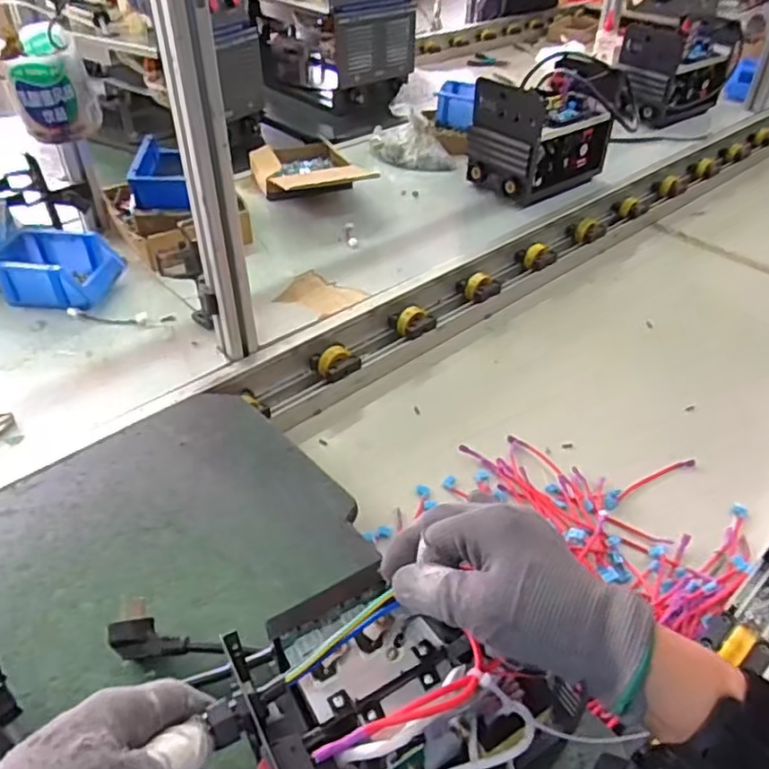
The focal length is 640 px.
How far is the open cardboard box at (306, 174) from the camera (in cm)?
119.5
